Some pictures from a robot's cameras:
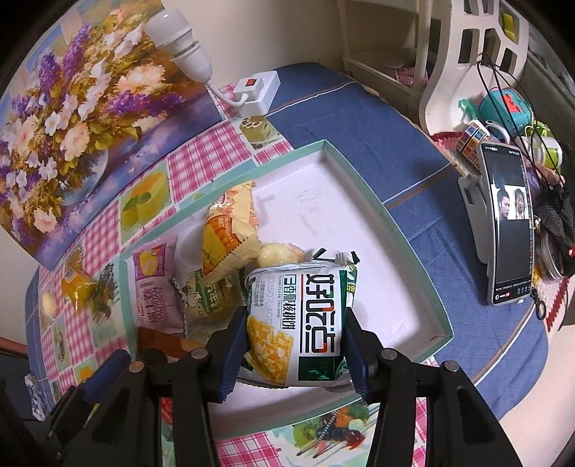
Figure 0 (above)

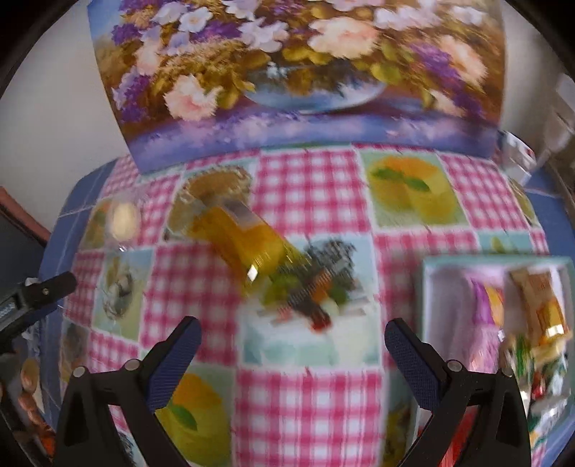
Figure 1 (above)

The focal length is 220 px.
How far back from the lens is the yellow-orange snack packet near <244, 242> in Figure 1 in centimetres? 17.3
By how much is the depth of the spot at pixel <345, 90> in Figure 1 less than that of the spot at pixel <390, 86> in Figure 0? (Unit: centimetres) 9.0
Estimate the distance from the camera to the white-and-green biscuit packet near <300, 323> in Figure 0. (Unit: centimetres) 10.3
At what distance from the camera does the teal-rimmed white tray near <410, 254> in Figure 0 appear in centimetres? 16.6
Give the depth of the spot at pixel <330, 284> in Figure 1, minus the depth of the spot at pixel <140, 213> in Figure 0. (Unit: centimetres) -8.9
